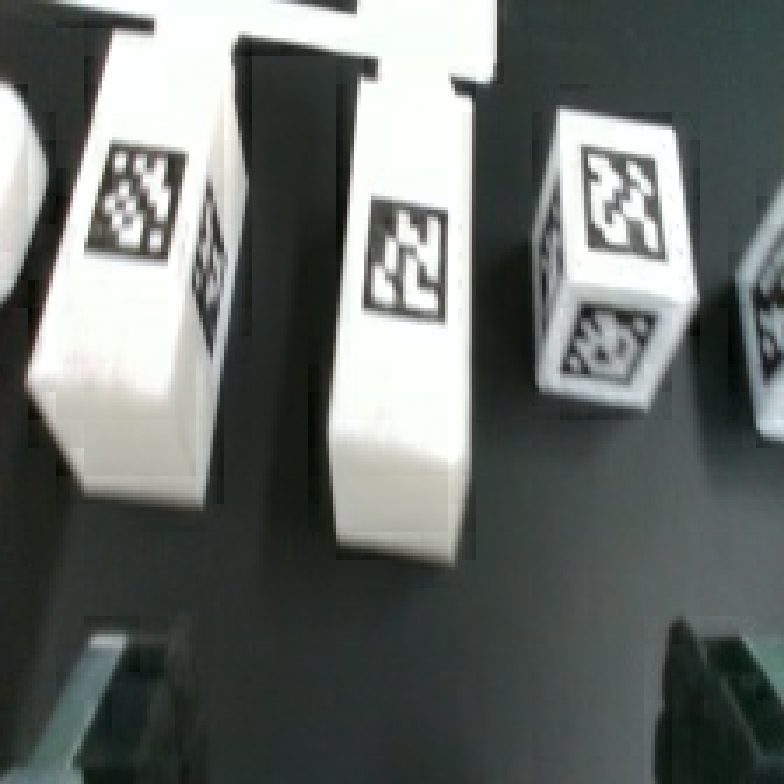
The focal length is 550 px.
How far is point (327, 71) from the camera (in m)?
0.190
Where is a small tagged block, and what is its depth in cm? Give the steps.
Position in the image: (603, 253)
Opposite edges: (533, 259), (691, 259)
Size in the image = 691 - 533 = 158 px
Real size ~ 4.1 cm
Distance = focal length * real size / size in the image = 550 * 4.1 / 158 = 14.3 cm
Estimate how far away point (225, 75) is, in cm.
15.0
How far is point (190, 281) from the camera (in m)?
0.131
